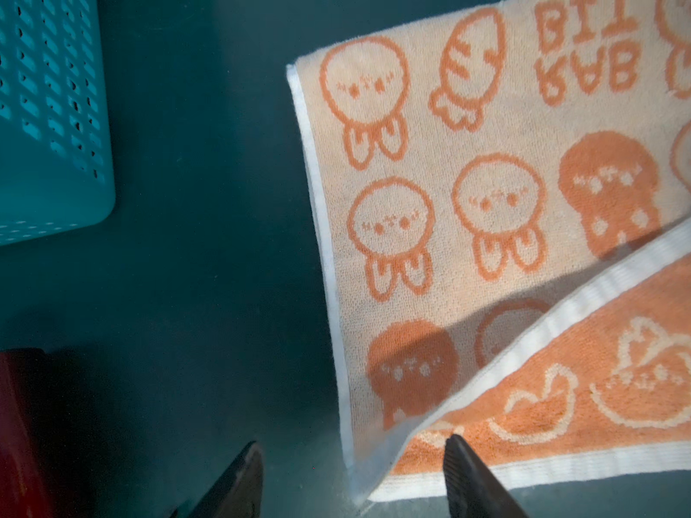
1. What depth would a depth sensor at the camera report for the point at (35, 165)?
13.5 centimeters
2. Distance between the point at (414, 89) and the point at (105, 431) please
26.4 centimeters
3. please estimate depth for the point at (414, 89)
16.8 centimeters
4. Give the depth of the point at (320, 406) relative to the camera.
16.1 centimeters
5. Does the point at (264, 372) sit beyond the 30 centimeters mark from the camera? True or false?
false
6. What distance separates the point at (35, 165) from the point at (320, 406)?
17.2 centimeters
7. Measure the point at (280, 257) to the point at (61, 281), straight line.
14.5 centimeters
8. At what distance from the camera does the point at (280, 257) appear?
17.6 centimeters
